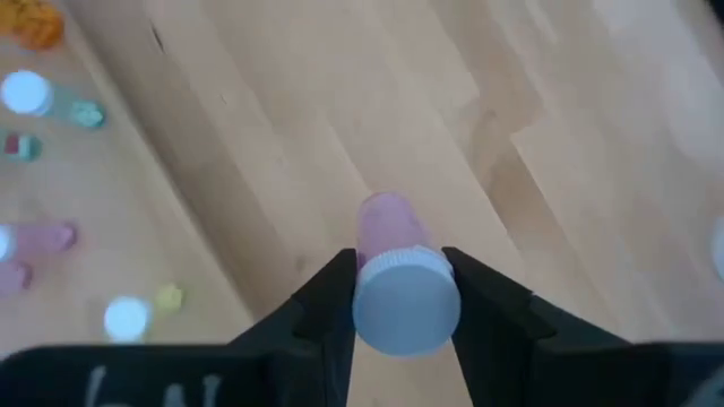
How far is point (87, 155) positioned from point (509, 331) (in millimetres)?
339

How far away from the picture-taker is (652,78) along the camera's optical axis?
1.172ft

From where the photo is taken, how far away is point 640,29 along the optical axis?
35.7 centimetres

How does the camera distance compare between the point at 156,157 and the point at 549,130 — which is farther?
the point at 549,130

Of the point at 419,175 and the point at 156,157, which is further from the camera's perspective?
the point at 419,175

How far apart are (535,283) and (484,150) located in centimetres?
13.7

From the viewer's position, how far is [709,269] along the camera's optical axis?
1.180ft

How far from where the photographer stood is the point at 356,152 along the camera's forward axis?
344mm

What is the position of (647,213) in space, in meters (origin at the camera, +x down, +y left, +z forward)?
(0.011, -0.280, 0.357)

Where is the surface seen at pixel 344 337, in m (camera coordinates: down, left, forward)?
(0.030, 0.004, 0.081)

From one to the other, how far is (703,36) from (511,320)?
0.467 m

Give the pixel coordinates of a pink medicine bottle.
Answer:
(385, 222)

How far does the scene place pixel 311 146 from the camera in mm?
342

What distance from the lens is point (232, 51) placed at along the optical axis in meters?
0.339

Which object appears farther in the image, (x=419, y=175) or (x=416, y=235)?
(x=419, y=175)

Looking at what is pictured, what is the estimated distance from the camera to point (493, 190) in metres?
0.349

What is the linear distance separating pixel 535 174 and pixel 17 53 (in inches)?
17.91

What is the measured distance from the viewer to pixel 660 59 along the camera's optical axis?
358 millimetres
